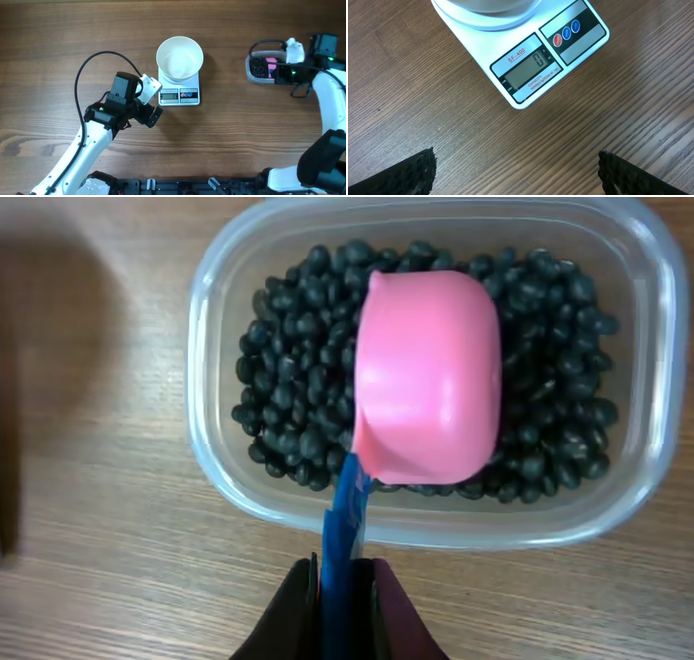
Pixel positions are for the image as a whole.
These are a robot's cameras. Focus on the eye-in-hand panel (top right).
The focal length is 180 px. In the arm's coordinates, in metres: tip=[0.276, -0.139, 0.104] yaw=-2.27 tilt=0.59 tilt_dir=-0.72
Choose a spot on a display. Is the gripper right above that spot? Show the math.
Display: pixel (534, 65)
Spot straight below the gripper: (518, 138)
Gap right in the image ≈ 0.017 m
Gap up in the image ≈ 0.084 m
Image right, in the arm's axes = (cos(yaw), sin(yaw)) = (cos(-2.27), sin(-2.27)) = (-0.644, -0.765)
Image up, in the arm's axes = (-sin(yaw), cos(yaw)) = (0.765, -0.644)
Move = gap right × image right + gap up × image up = 0.017 × (-0.644, -0.765) + 0.084 × (0.765, -0.644) = (0.053, -0.067) m
Goal = tip + move = (0.276, -0.139) + (0.053, -0.067) = (0.329, -0.206) m
Length of the move = √(0.053² + (-0.067)²) = 0.085 m
Lined up (within 0.02 m)? 0.085 ≥ 0.02, so no
